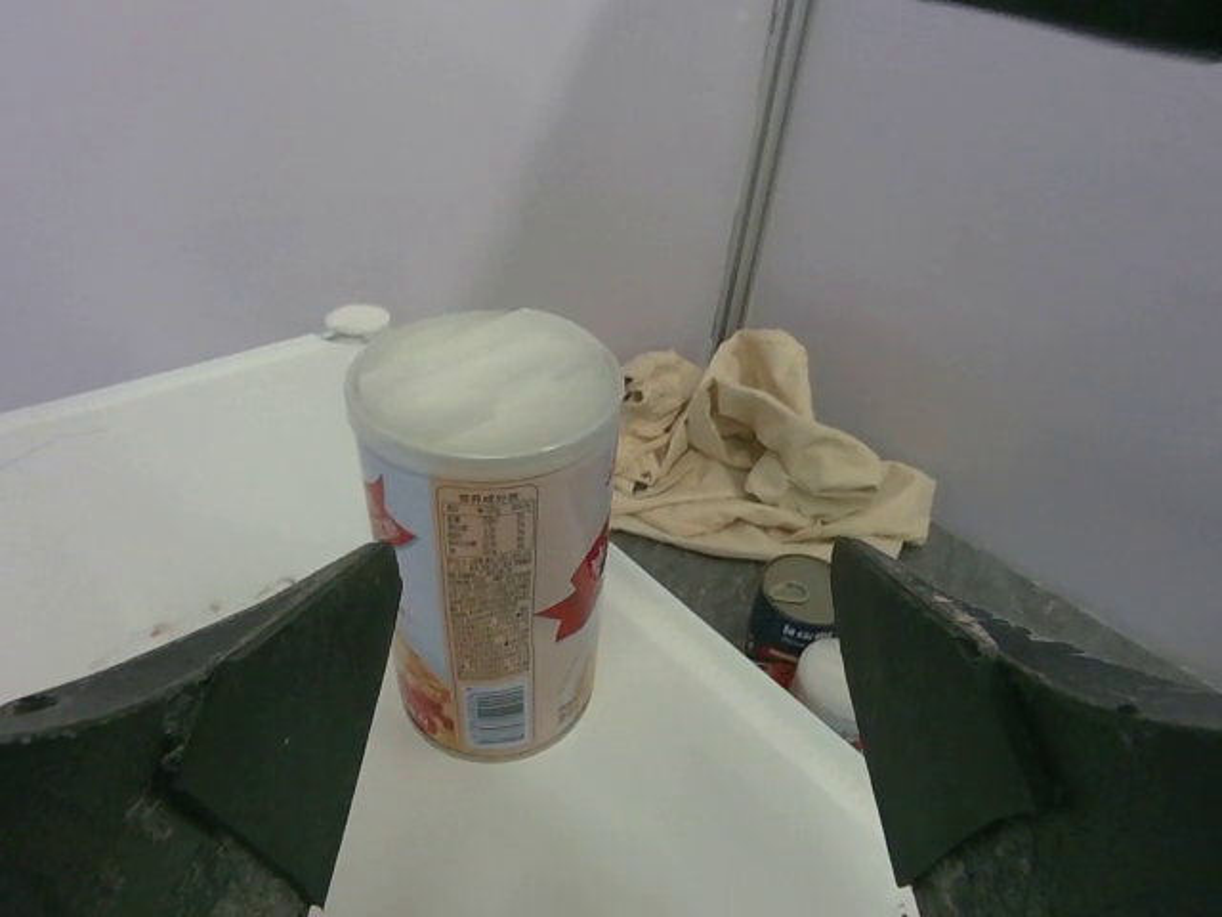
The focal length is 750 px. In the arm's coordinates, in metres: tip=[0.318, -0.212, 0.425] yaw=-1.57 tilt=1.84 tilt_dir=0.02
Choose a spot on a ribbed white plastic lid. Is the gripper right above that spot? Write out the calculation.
Ribbed white plastic lid: at (493, 396)
Where the gripper would land: (584, 832)
Error right in the image ≈ -0.028 m
Error up in the image ≈ 0.036 m
Image right, in the arm's axes = (cos(yaw), sin(yaw)) = (cos(-1.57), sin(-1.57)) = (0.001, -1.000)
Image up, in the arm's axes = (-sin(yaw), cos(yaw)) = (1.000, 0.001)
Move = error right × image right + error up × image up = -0.028 × (0.001, -1.000) + 0.036 × (1.000, 0.001) = (0.036, 0.028) m
Goal = tip + move = (0.318, -0.212) + (0.036, 0.028) = (0.354, -0.184) m
Distance to move = √(0.036² + 0.028²) = 0.046 m
Lined up (within 0.02 m)? 0.046 ≥ 0.02, so no
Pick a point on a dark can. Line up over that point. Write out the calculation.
Dark can: at (791, 612)
Where the gripper would land: (584, 832)
Error right in the image ≈ 0.157 m
Error up in the image ≈ 0.281 m
Image right, in the arm's axes = (cos(yaw), sin(yaw)) = (cos(-1.57), sin(-1.57)) = (0.001, -1.000)
Image up, in the arm's axes = (-sin(yaw), cos(yaw)) = (1.000, 0.001)
Move = error right × image right + error up × image up = 0.157 × (0.001, -1.000) + 0.281 × (1.000, 0.001) = (0.281, -0.157) m
Goal = tip + move = (0.318, -0.212) + (0.281, -0.157) = (0.599, -0.369) m
Distance to move = √(0.281² + (-0.157)²) = 0.322 m
Lined up before the move (within 0.02 m)? 0.322 ≥ 0.02, so no
